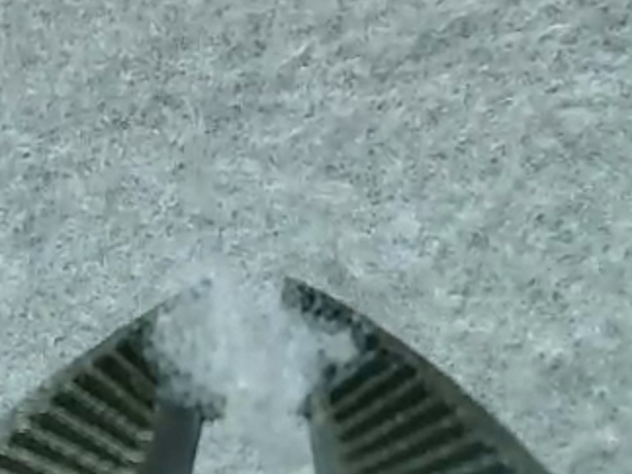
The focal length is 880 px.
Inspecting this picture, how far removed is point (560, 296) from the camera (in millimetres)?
188

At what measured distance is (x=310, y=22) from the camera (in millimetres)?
210

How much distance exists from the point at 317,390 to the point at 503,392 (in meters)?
0.083

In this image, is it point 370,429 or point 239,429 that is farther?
point 239,429

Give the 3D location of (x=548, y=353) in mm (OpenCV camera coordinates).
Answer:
(47, 23, 187)

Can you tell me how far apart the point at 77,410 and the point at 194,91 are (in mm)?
123

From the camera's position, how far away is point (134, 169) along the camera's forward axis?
0.213m

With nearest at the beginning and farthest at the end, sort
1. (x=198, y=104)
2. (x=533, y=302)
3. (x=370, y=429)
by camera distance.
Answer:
(x=370, y=429) → (x=533, y=302) → (x=198, y=104)

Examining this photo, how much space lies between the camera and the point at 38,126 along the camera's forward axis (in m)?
0.220

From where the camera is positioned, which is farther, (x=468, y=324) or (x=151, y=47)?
(x=151, y=47)

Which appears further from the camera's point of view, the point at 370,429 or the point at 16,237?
the point at 16,237

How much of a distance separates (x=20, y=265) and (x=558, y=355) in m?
0.126

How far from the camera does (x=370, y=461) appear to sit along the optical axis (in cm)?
9.9

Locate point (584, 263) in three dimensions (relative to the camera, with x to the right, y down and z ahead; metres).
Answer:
(0.055, 0.005, 0.188)

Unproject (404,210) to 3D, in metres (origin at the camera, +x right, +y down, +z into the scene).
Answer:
(0.019, -0.006, 0.197)

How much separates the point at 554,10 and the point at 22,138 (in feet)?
0.435

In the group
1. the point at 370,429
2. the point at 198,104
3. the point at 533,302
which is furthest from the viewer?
the point at 198,104

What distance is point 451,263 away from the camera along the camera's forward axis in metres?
0.193

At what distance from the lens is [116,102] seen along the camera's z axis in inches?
8.54

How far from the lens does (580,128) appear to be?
193mm

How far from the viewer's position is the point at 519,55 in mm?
199

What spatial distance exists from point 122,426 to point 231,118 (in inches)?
4.62

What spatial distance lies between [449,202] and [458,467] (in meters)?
0.107
